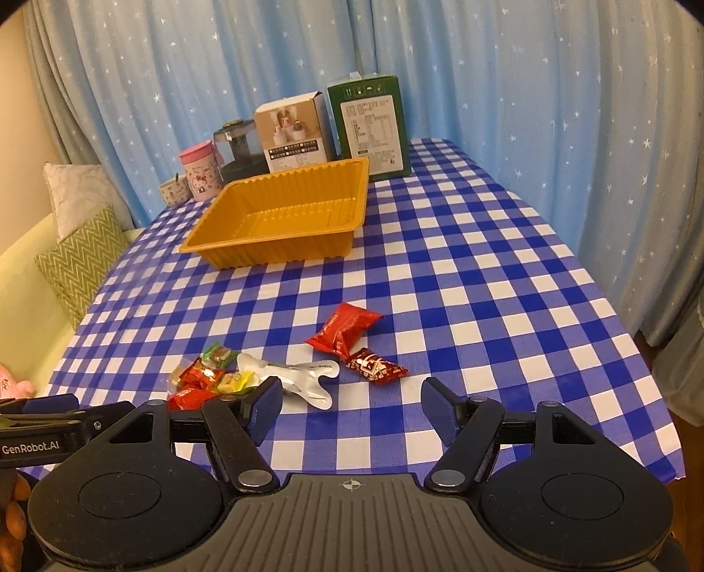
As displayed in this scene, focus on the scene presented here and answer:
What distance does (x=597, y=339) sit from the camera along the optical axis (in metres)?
0.258

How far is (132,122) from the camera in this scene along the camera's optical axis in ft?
3.151

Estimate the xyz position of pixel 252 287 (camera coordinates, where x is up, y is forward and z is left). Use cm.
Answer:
(2.2, 42.5, 13.2)

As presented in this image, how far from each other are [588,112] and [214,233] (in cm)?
98.5

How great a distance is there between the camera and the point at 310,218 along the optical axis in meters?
0.526

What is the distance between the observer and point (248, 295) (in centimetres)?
41.4

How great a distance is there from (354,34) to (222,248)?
678 millimetres

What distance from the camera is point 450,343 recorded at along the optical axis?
0.301 m

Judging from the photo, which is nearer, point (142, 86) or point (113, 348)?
point (113, 348)

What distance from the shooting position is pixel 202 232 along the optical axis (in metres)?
0.467

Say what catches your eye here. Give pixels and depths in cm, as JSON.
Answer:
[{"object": "small red bag", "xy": [346, 330], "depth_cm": 30.5}, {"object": "orange tray", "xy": [282, 216], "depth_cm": 55.1}, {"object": "silver pouch", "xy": [299, 376], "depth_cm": 28.1}, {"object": "dark red candy", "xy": [376, 368], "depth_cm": 28.0}]

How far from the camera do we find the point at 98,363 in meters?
0.369

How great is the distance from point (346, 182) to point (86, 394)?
52.1 centimetres

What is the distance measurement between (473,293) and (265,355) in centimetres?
23.2

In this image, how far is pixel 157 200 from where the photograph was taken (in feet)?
3.980

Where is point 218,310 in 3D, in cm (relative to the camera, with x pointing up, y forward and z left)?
(-0.7, 40.5, 17.2)

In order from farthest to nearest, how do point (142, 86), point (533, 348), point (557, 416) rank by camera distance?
point (142, 86) → point (533, 348) → point (557, 416)

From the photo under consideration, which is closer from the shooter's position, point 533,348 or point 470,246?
point 533,348
